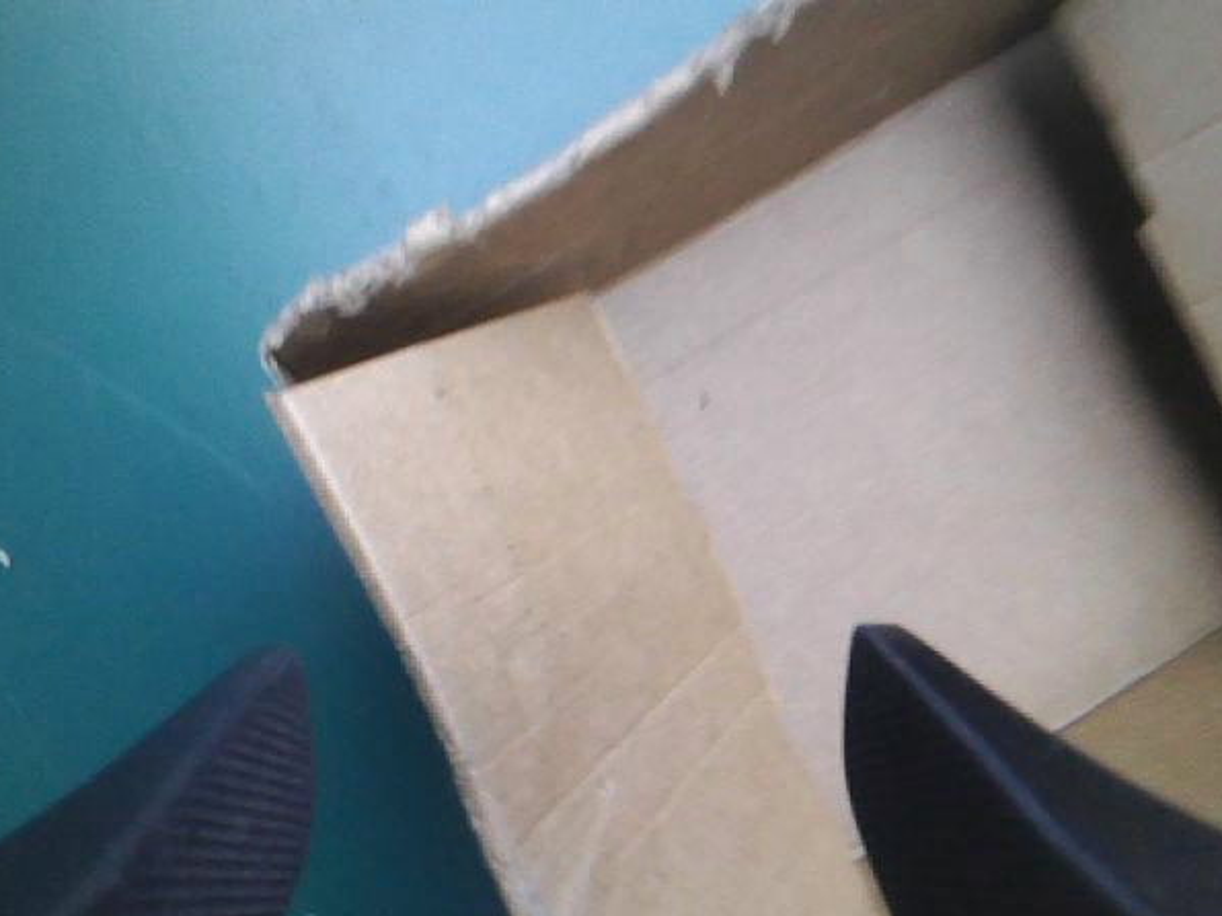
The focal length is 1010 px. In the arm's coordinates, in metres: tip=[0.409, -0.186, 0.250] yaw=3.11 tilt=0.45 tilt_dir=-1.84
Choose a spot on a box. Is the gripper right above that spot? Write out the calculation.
Box: pixel (816, 354)
Where the gripper would land: (502, 600)
Gap right in the picture ≈ 0.091 m
Gap up in the picture ≈ 0.068 m
Picture right, in the arm's axes = (cos(yaw), sin(yaw)) = (cos(3.11), sin(3.11)) = (-1.000, 0.032)
Picture up, in the arm's axes = (-sin(yaw), cos(yaw)) = (-0.032, -1.000)
Move = gap right × picture right + gap up × picture up = 0.091 × (-1.000, 0.032) + 0.068 × (-0.032, -1.000) = (-0.093, -0.065) m
Target = tip + move = (0.409, -0.186) + (-0.093, -0.065) = (0.316, -0.251) m
Length of the move = √((-0.093)² + (-0.065)²) = 0.113 m
Lined up (within 0.02 m)? 0.113 ≥ 0.02, so no
